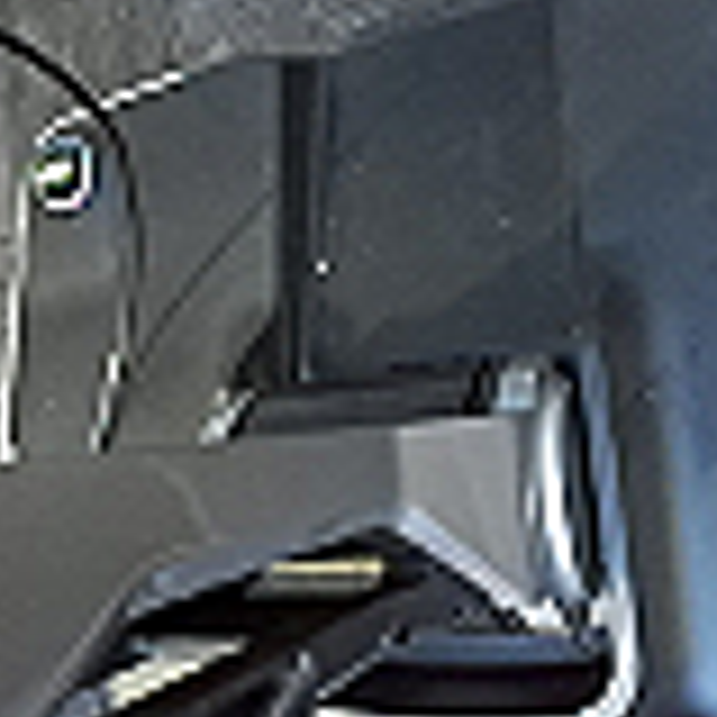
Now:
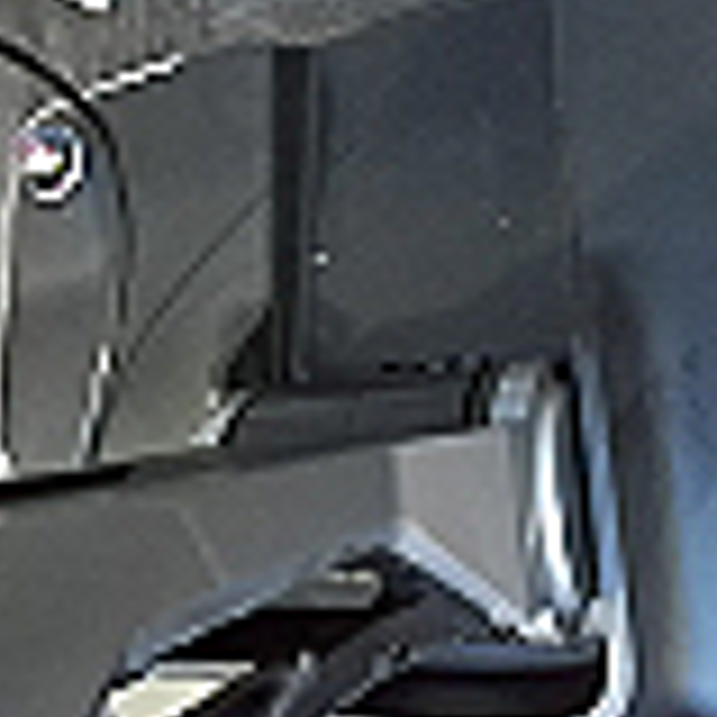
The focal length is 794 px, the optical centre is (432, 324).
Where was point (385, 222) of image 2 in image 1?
[391, 227]
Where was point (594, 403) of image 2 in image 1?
[595, 396]
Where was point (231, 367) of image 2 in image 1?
[239, 367]
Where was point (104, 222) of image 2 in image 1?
[114, 229]
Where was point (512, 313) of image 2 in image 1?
[517, 313]
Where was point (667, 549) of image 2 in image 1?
[674, 542]
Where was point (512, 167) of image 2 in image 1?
[516, 172]
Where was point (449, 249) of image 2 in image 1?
[454, 252]
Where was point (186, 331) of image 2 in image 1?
[193, 335]
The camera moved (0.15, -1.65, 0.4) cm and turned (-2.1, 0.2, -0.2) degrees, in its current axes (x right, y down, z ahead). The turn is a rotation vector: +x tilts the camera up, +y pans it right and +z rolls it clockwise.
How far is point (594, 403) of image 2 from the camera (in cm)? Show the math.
Same point in image 1: (595, 396)
Lens distortion: small
Corrected for the turn = (595, 396) rotated by (2.1, -0.2, 0.2) degrees = (591, 367)
Parallax in y = 367 − 403 = -36 px
Pixels from centre = 367 − 324 = 43 px
Depth = (focal length × move down − pixels from centre × move ahead) ÷ parallax = (794 × (-1.65) − 43 × 0.4) ÷ (-36) = (-1310.1 − 17.2) ÷ (-36) = -1327.3 ÷ (-36) = 36.9 cm
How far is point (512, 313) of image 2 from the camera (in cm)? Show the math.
Same point in image 1: (517, 313)
Lens distortion: small
Corrected for the turn = (517, 313) rotated by (2.1, -0.2, 0.2) degrees = (514, 284)
Parallax in y = 284 − 313 = -29 px
Pixels from centre = 284 − 324 = -40 px
Depth = (focal length × move down − pixels from centre × move ahead) ÷ parallax = (794 × (-1.65) − (-40) × 0.4) ÷ (-29) = (-1310.1 − (-16)) ÷ (-29) = -1294.1 ÷ (-29) = 44.6 cm
